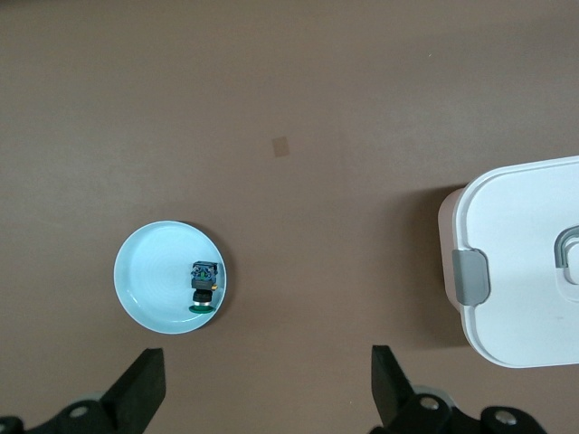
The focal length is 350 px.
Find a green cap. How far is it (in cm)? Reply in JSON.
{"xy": [202, 309], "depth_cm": 54.6}
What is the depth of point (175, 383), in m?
0.594
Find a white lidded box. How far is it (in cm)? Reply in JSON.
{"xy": [520, 262], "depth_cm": 39.1}
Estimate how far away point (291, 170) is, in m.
0.553
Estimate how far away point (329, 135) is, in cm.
54.5
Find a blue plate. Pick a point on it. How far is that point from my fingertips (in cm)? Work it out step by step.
Where the fingertips would meet: at (270, 353), depth ~ 16.4 cm
Blue plate: at (149, 280), depth ~ 57.9 cm
Ahead = object depth - fingertip depth = 57.9 - 16.4 = 41.5 cm
Right of the fingertips ~ -22.6 cm
Down from the fingertips ~ 3.7 cm
Distance = sqrt(ahead**2 + right**2 + down**2) = sqrt(41.5**2 + (-22.6)**2 + 3.7**2) = 47.4 cm
